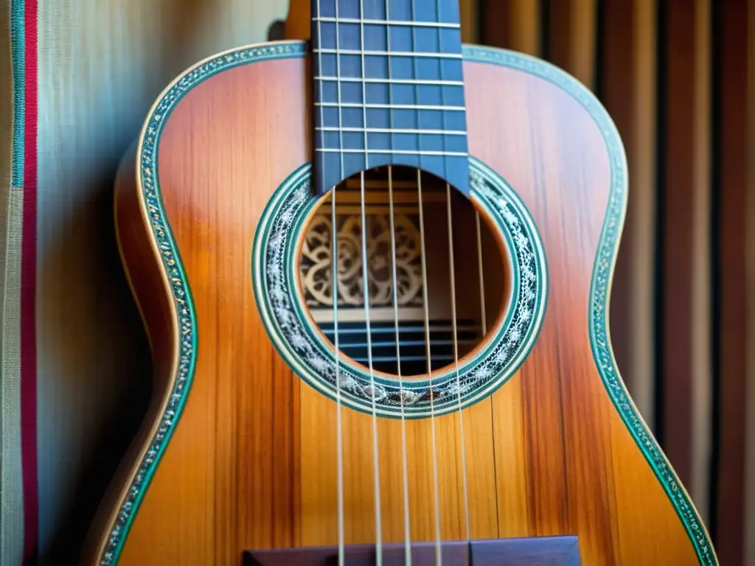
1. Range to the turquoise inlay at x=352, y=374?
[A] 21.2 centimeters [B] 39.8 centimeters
[B] 39.8 centimeters
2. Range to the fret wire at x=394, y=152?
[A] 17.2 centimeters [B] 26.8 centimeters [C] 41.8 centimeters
[C] 41.8 centimeters
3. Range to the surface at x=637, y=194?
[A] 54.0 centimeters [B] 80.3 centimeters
[A] 54.0 centimeters
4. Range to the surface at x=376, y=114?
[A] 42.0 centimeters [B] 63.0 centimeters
[A] 42.0 centimeters
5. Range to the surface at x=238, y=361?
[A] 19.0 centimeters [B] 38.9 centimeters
[B] 38.9 centimeters
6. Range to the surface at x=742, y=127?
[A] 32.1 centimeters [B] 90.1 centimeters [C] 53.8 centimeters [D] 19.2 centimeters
[C] 53.8 centimeters
